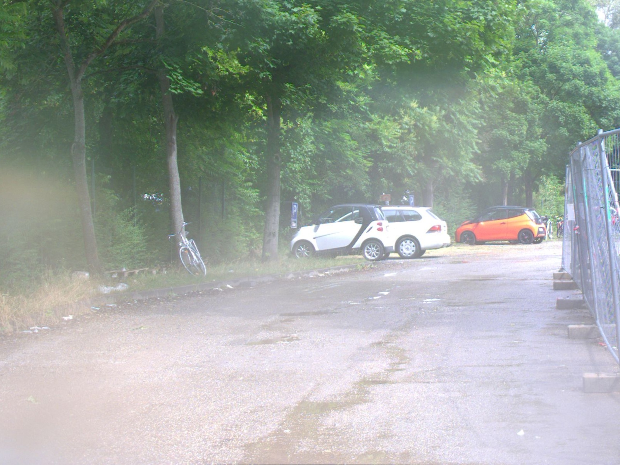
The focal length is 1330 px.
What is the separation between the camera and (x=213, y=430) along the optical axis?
9.02 meters

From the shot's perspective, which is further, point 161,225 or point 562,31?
point 562,31

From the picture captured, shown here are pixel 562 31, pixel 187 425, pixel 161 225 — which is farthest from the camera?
pixel 562 31

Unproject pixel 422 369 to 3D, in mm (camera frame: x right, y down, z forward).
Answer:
(1016, 1231, 12035)

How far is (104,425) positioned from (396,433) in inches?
82.0

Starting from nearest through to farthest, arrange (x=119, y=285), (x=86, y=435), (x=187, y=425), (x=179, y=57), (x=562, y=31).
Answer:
(x=86, y=435), (x=187, y=425), (x=119, y=285), (x=179, y=57), (x=562, y=31)

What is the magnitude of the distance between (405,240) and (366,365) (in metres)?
24.7

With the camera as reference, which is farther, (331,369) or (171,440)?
(331,369)

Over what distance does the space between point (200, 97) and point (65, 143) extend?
4.22 metres

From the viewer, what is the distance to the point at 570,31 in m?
63.9

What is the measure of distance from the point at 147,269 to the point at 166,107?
3875 mm

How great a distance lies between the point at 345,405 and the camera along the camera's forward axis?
33.3ft

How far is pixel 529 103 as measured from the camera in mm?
61368

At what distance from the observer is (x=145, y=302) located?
19721mm

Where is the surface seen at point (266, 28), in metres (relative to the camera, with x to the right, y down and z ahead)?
(-0.76, -3.59, 23.51)

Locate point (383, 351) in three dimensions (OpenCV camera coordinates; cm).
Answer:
(74, 119, 1341)

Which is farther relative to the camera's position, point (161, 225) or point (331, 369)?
point (161, 225)

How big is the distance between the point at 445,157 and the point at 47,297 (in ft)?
104

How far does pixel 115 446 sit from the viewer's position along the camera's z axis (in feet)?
27.9

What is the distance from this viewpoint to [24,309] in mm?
15791

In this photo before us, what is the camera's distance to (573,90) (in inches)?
2652

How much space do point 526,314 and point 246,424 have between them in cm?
828

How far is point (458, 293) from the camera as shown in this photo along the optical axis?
68.0ft
